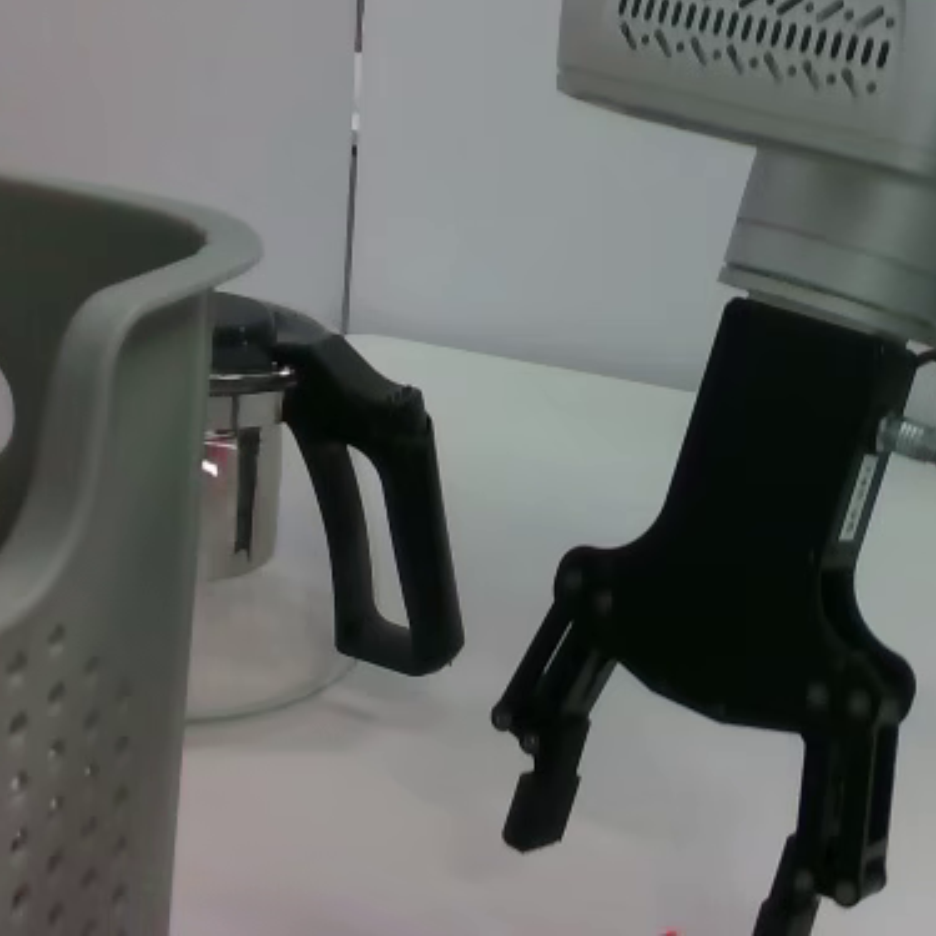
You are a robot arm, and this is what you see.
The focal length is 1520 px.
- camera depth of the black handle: 46.0 centimetres
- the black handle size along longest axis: 11.0 centimetres
